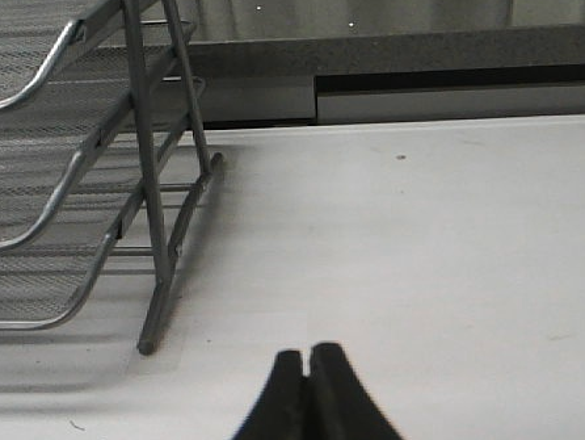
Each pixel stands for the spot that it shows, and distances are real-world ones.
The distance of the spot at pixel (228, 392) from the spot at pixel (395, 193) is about 10.0 inches.
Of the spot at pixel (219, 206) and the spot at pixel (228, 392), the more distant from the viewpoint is the spot at pixel (219, 206).
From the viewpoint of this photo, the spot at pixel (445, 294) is 16.6 inches away.
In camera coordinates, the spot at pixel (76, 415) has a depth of 13.8 inches.
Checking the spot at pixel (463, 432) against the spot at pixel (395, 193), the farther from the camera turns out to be the spot at pixel (395, 193).
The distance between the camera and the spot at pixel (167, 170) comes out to 23.8 inches.
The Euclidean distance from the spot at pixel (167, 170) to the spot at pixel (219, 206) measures 3.5 inches.
